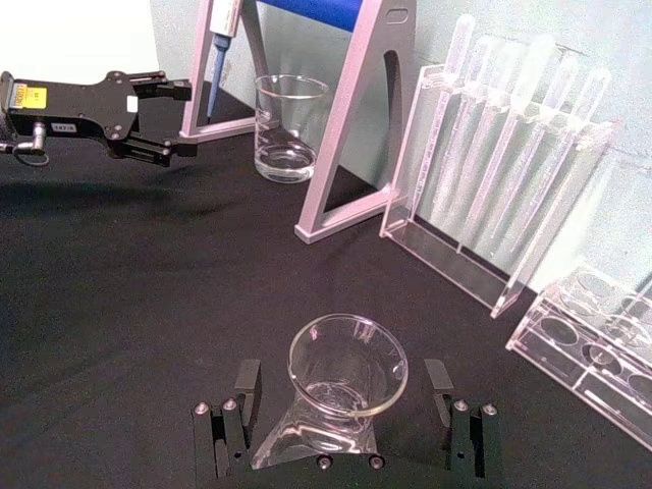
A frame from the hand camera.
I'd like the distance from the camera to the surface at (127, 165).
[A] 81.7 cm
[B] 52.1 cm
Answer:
[B] 52.1 cm
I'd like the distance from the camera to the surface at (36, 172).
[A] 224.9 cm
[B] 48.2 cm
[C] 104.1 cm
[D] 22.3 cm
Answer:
[B] 48.2 cm
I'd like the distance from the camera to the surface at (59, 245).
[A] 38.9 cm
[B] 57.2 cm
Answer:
[A] 38.9 cm
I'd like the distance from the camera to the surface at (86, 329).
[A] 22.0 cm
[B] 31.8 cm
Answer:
[B] 31.8 cm
